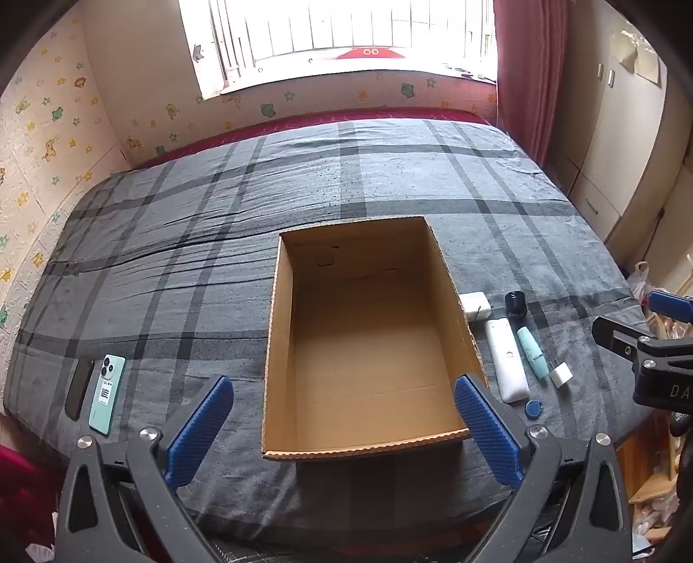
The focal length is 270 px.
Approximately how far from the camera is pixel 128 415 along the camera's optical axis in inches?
12.56

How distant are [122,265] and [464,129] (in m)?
1.22

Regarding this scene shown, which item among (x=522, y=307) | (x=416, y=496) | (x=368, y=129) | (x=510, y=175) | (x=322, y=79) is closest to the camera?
(x=416, y=496)

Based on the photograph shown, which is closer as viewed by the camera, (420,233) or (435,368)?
(435,368)

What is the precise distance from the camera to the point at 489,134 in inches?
29.50

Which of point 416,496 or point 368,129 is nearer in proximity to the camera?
point 416,496

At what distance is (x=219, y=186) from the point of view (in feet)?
2.25

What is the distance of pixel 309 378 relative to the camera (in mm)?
358

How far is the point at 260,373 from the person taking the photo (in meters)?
0.37

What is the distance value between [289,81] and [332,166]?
75.4 centimetres

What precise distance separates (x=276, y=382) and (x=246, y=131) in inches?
49.78

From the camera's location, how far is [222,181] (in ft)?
2.29

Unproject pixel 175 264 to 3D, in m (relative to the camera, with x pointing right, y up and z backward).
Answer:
(-0.381, 0.079, -0.521)

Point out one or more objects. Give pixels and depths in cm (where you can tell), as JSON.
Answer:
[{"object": "barred window", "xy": [346, 30]}, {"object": "bed", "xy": [302, 182], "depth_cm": 64.3}]

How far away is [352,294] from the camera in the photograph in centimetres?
43.1

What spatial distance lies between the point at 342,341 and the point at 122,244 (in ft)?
2.49

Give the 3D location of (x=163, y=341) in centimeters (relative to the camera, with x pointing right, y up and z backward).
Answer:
(-32.7, -7.6, -40.6)

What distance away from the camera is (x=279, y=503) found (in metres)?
0.25
